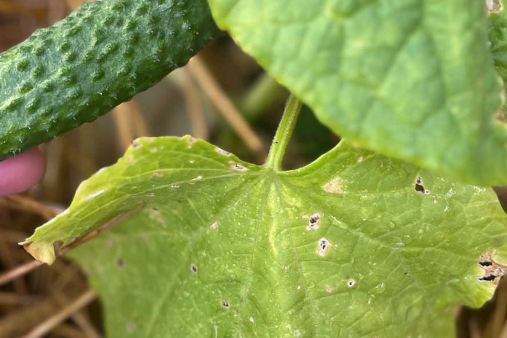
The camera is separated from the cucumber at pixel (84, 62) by 23.1 centimetres.
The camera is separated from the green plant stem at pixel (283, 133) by 22.7 centimetres.
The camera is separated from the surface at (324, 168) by 21.6 centimetres.
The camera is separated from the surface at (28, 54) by 23.1 centimetres.
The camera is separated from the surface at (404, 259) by 22.7 centimetres.
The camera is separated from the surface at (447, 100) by 18.3 centimetres.
